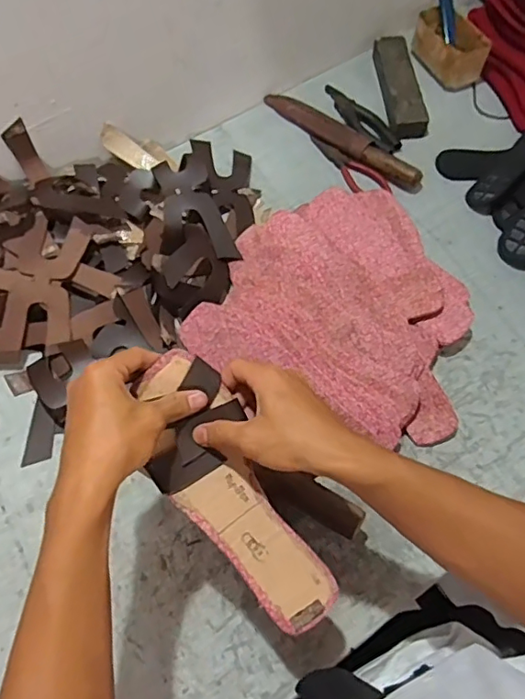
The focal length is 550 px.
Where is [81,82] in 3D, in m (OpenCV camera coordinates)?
(-0.221, -0.326, 0.672)

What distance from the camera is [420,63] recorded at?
90.2cm

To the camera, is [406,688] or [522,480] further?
[522,480]

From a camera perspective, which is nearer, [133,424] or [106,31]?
[133,424]

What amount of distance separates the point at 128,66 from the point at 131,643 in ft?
2.173

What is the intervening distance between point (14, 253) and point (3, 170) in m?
0.110

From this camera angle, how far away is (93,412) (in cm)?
38.0

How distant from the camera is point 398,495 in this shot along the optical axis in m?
0.382

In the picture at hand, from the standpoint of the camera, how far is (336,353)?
2.126ft

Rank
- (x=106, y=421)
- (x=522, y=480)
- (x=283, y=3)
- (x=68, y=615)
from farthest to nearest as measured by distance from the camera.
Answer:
(x=283, y=3) > (x=522, y=480) > (x=106, y=421) > (x=68, y=615)

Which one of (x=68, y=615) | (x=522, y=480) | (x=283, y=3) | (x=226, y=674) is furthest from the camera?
(x=283, y=3)

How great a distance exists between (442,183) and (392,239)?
0.529 ft

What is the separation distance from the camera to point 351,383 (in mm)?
636

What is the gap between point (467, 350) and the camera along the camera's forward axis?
696 millimetres

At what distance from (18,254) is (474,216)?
2.011ft

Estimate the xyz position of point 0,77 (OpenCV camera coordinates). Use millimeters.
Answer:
(-289, -301, 610)

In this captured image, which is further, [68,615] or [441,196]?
[441,196]

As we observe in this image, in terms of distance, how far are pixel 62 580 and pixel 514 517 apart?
28.9 cm

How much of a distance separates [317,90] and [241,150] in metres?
0.192

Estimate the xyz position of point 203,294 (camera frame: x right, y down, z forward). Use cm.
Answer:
(-7.4, -6.8, 69.0)

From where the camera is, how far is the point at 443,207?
792 millimetres

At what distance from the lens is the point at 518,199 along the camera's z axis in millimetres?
774

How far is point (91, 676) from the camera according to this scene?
32.8 cm
